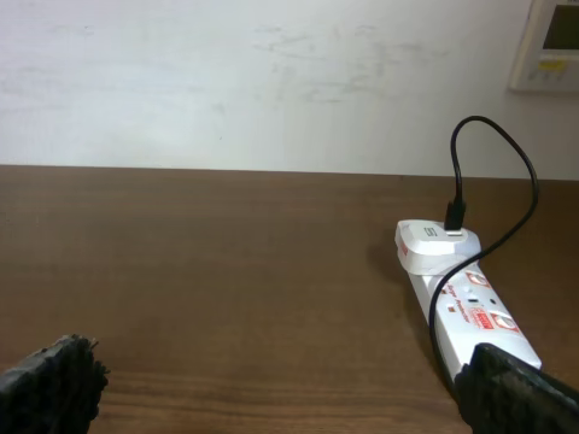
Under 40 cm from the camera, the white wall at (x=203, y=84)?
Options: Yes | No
No
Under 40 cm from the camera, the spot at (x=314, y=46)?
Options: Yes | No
No
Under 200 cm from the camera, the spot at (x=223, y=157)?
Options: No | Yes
Yes
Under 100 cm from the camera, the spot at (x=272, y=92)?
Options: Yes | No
Yes
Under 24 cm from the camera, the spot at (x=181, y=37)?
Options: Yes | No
No
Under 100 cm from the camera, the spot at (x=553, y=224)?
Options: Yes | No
Yes
